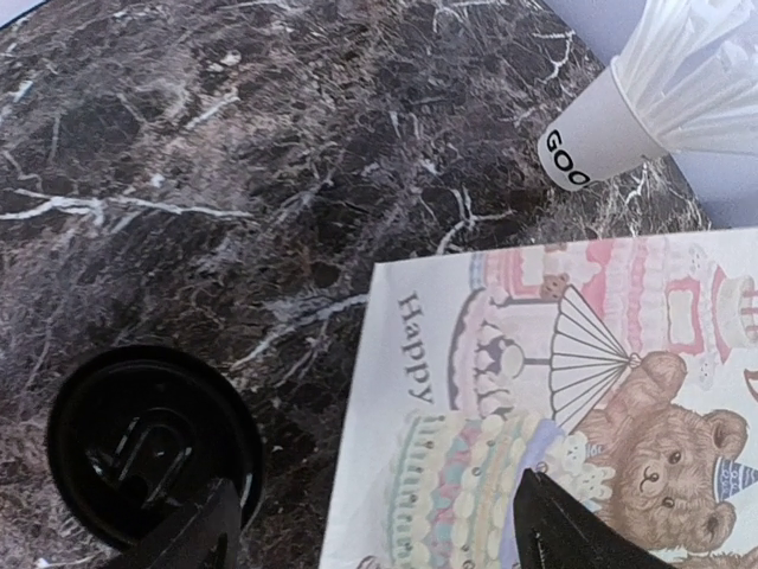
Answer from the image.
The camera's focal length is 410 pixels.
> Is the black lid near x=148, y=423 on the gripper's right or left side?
Left for the black lid near x=148, y=423.
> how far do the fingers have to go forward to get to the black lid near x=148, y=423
4.5 cm.
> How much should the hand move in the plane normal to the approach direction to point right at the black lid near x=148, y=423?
You'd move 9.3 cm left and 2.3 cm down.
